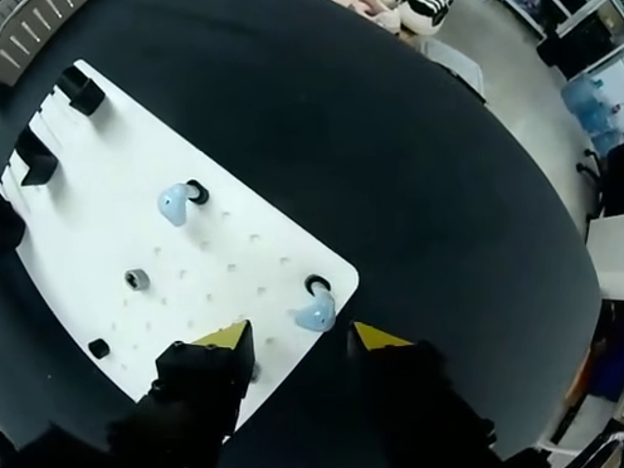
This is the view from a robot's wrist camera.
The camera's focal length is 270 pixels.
Which would the camera see as farther away: the surface at (479, 151) or the surface at (82, 140)?
A: the surface at (479, 151)
B: the surface at (82, 140)
A
Compute the depth of the surface at (439, 47) in camera coordinates.
A: 104.0 centimeters
B: 388.1 centimeters
C: 200.9 centimeters
D: 749.6 centimeters
A
At what distance from the camera does the surface at (390, 307) appear?
A: 7.0 centimeters
B: 15.1 centimeters
C: 32.7 centimeters
D: 70.8 centimeters
B
How far would I have to move to get from the surface at (346, 200) to the surface at (479, 151) in a straight line?
A: 12.1 centimeters
B: 7.3 centimeters
A
Along the viewing direction, how far away is the surface at (346, 200)?
A: 15.3 centimeters
B: 42.7 centimeters
C: 25.5 centimeters
A
At what distance from the camera does the surface at (393, 180) appear?
A: 10.0 centimeters
B: 4.0 centimeters
C: 6.3 centimeters
D: 15.8 centimeters
D
If I drew a straight line from the surface at (439, 47) to the surface at (390, 307), how long would it be?
A: 75.8 centimeters
B: 107.0 centimeters
C: 151.1 centimeters
C
